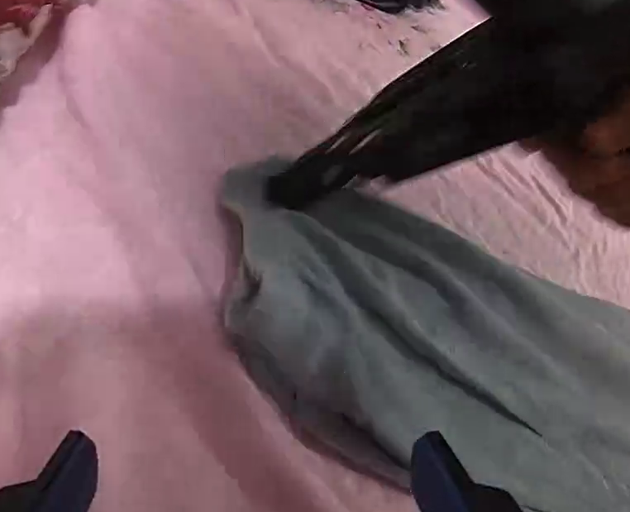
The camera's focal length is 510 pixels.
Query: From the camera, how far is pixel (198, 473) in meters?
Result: The distance between the lens and pixel (198, 473) is 0.173 meters.
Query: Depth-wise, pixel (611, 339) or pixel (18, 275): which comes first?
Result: Of pixel (611, 339) and pixel (18, 275), the shallower in depth is pixel (18, 275).
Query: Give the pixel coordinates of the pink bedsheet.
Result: (103, 241)
